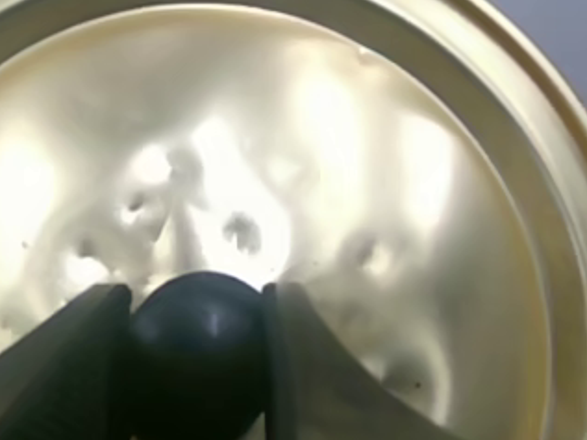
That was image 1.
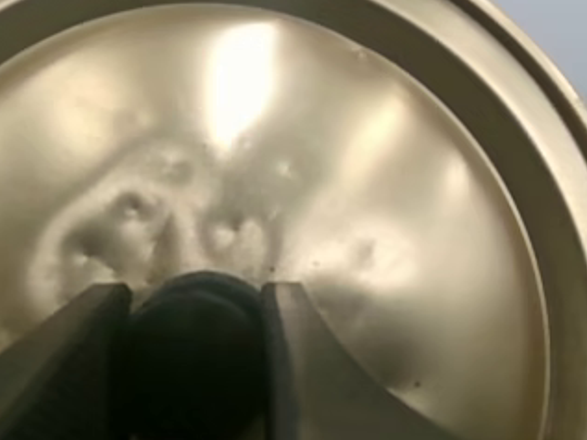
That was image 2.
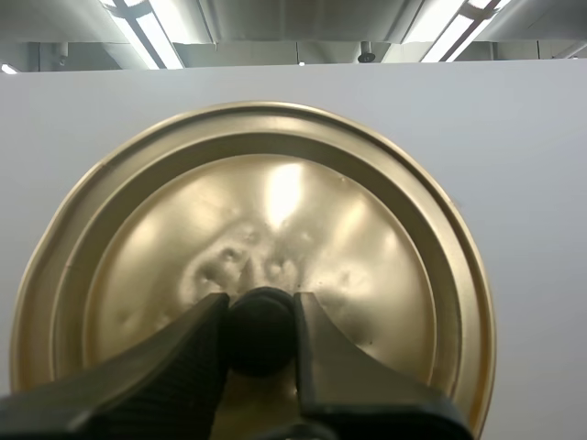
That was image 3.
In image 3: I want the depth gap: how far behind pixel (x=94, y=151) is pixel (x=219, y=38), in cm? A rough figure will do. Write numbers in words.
Two hundred fifty-nine centimetres
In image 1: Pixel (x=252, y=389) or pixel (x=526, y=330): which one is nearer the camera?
Pixel (x=252, y=389)
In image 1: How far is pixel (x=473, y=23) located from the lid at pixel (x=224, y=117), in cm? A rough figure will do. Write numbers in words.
Five centimetres
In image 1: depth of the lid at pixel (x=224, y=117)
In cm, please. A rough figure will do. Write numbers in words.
Fifteen centimetres
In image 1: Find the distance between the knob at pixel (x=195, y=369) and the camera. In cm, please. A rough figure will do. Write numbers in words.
Twelve centimetres
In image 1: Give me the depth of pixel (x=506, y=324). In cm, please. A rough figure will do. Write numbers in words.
Fifteen centimetres
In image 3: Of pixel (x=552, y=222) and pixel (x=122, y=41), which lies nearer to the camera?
Pixel (x=552, y=222)
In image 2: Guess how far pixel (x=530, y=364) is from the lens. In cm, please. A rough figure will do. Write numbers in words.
Sixteen centimetres
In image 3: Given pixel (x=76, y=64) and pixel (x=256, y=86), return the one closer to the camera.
Pixel (x=256, y=86)
